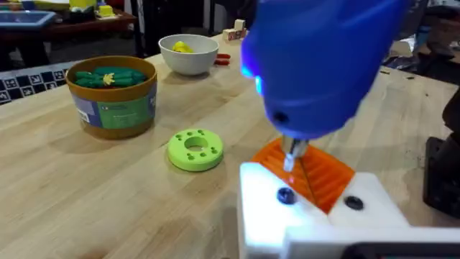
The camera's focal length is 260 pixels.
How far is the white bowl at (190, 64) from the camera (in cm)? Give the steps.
Physical size ≈ 13.0 cm
Opposite edges: (162, 54), (216, 54)
Size in pixels = 216 − 162 = 54 px
Distance from the camera = focal length × physical size ÷ size in pixels = 260 × 13.0 ÷ 54 = 62.6 cm
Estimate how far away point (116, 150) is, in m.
0.42
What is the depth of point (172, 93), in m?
0.59
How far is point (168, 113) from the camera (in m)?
0.52
